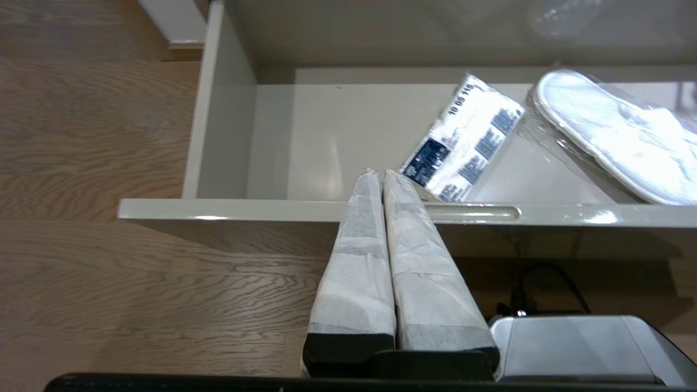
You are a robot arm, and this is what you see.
Checking: how far is point (634, 20) from my camera right now (inches)? Just the number.
18.0

Distance from camera: which is greater, point (647, 267) or the white printed packet at (463, 144)?
point (647, 267)

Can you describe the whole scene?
A gripper with two pale, wrapped fingers points at an open, light-coloured drawer above a brown wooden floor. Inside the drawer are a small packet with printing on it and a white item in clear plastic. A silver device and a black cable are visible at the lower right.

Of point (57, 101) and point (198, 170), which sits deeper in the scene?
point (57, 101)

What's the depth of point (184, 118) in this frame (inches)? Just the number.
39.1

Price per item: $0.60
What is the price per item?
$0.60

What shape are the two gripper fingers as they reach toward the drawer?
Long and tapered

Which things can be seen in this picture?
An open drawer, a printed packet, a white slipper-like item in clear plastic, two wrapped gripper fingers, a silver device with a black cable, and a wooden floor.

